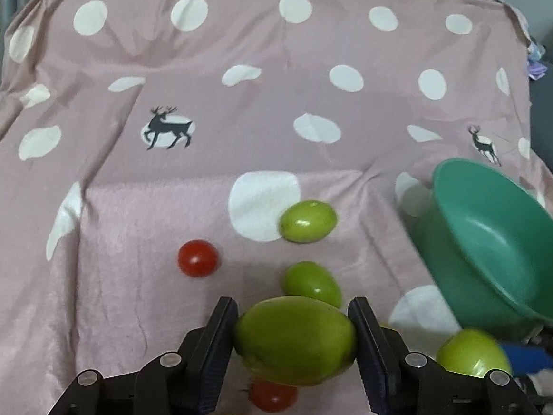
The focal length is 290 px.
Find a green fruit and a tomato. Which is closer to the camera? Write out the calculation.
Green fruit: at (290, 340), depth ≈ 9.2 cm
Tomato: at (197, 256), depth ≈ 20.5 cm
Depths: 9.2 < 20.5
Answer: green fruit
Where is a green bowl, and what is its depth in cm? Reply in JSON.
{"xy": [504, 267], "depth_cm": 28.9}
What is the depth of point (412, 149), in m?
0.40
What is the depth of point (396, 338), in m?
0.09
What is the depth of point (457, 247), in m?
0.18
